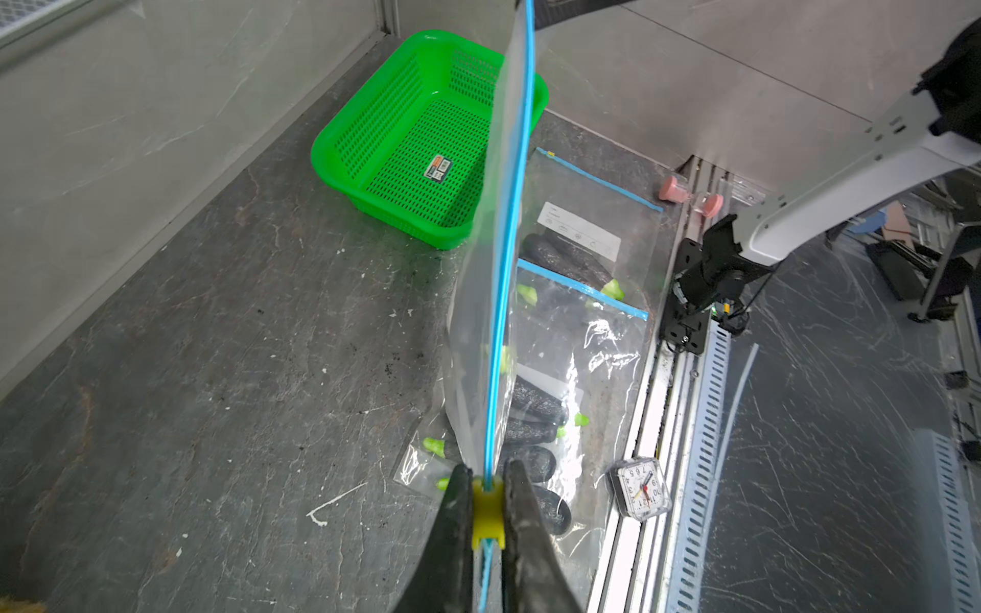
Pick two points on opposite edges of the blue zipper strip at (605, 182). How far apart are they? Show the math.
Real size ≈ 26.7 cm
Edges: (536, 148), (662, 211)
Size in the image = sqrt((662 - 536)^2 + (211 - 148)^2) = 141 px
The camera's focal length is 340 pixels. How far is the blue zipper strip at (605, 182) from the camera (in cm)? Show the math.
Depth = focal length * real size / size in the image = 340 * 26.7 / 141 = 64.4 cm
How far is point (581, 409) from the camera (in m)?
0.478
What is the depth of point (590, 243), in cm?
56.0
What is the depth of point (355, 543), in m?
0.387
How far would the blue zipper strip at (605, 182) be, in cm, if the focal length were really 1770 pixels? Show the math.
Depth = focal length * real size / size in the image = 1770 * 26.7 / 141 = 335.2 cm
